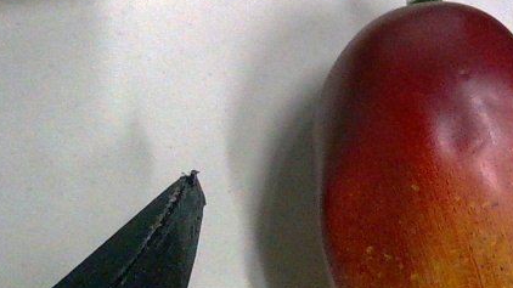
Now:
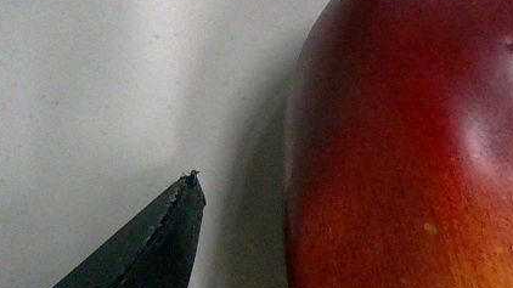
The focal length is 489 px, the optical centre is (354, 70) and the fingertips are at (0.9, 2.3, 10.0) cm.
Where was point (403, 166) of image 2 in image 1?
[397, 150]
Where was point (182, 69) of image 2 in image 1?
[230, 98]
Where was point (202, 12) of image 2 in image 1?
[244, 57]
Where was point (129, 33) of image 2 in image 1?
[189, 72]
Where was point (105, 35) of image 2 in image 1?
[170, 74]
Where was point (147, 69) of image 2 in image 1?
[203, 98]
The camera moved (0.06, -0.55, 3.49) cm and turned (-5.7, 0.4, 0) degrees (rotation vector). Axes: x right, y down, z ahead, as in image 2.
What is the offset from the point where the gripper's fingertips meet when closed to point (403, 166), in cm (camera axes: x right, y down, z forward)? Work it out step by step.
Match in image 1: (397, 150)
Lens distortion: small
With the camera's turn undone = (397, 150) rotated by (5.7, -0.4, 0) degrees = (393, 101)
Shift in y = 101 − 166 = -65 px
Pixels from centre = 101 − 70 = 31 px
Depth = (focal length × move down − pixels from centre × move ahead) / shift = (489 × (-0.55) − 31 × 3.49) / (-65) = (-268.95 − 108.19) / (-65) = -377.14 / (-65) = 5.8 cm
Right of the camera = (x − centre x) × depth / focal length = (403 − 354) × 5.8 / 489 = 0.6 cm
Down from the camera = (y − centre y) × depth / focal length = (166 − 70) × 5.8 / 489 = 1.1 cm
Offset = (right, down, depth) − fingertips = (0.6, 1.1, 5.8) − (0.9, 2.3, 10.0) = (-0.3, -1.2, -4.2) cm
Between the fingers? no
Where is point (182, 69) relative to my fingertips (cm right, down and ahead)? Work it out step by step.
Match in image 1: (230, 98)
Lens distortion: small
With the camera's turn undone = (230, 98) rotated by (5.7, -0.4, 0) degrees = (226, 49)
Shift in x = 226 − 182 = 44 px
Pixels from centre = 226 − 354 = -128 px
Depth = (focal length × move right − pixels from centre × move ahead) / shift = (489 × 0.06 − (-128) × 3.49) / 44 = (29.34 − (-446.72)) / 44 = 476.06 / 44 = 10.8 cm
Right of the camera = (x − centre x) × depth / focal length = (182 − 354) × 10.8 / 489 = -3.8 cm
Down from the camera = (y − centre y) × depth / focal length = (69 − 70) × 10.8 / 489 = 0.0 cm
Offset = (right, down, depth) − fingertips = (-3.8, 0.0, 10.8) − (0.9, 2.3, 10.0) = (-4.7, -2.3, 0.8) cm
Between the fingers? no
